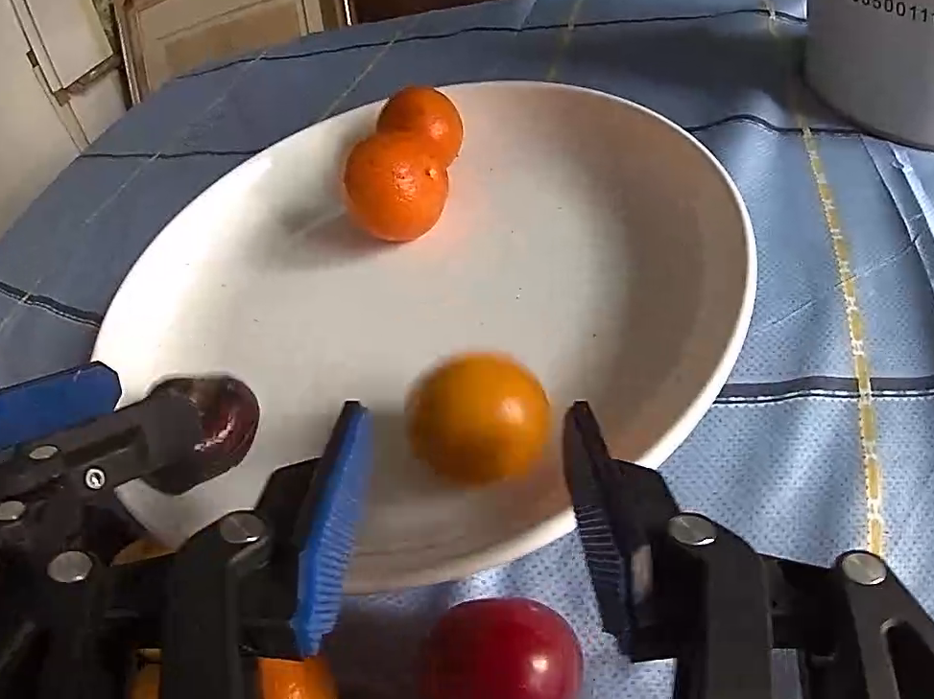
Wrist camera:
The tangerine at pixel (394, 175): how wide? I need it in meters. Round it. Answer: 0.04m
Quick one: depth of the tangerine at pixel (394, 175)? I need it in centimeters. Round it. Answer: 24cm
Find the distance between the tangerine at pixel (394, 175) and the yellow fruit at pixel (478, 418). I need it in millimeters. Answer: 123mm
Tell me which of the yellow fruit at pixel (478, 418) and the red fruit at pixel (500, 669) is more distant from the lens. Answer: the yellow fruit
